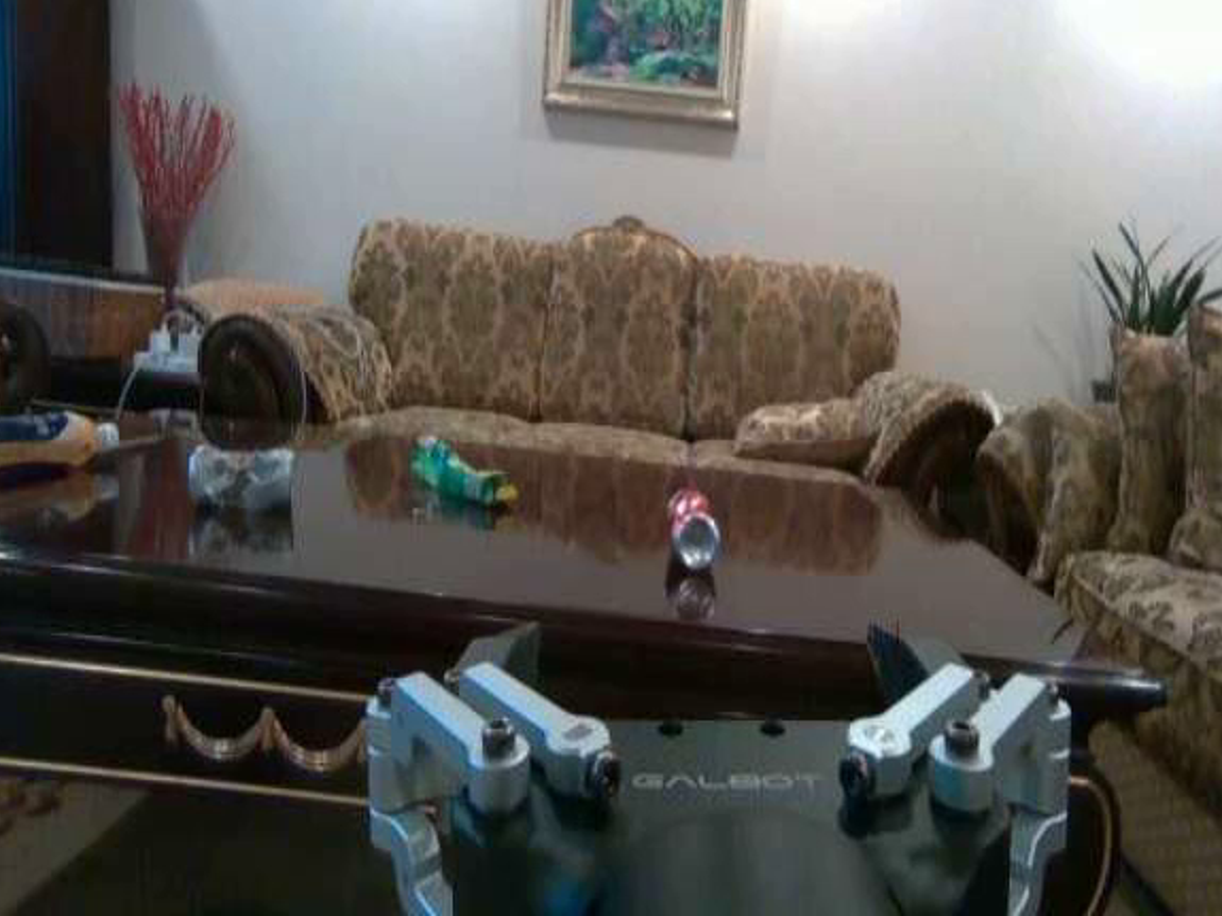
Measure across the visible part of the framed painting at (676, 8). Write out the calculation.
Physical size ≈ 78.7 cm
Edge pixels: (549, 1), (745, 12)
Size in pixels = √((745 − 549)² + (12 − 1)²) = 196 px
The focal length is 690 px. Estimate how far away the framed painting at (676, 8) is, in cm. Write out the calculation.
Distance = focal length × physical size / size in pixels = 690 × 78.7 / 196 = 277.1 cm
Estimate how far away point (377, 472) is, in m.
1.183
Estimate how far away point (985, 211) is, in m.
2.794
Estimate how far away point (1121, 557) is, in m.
1.421
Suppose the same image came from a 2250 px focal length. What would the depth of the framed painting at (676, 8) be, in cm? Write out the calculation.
Distance = focal length × physical size / size in pixels = 2250 × 78.7 / 196 = 903.4 cm
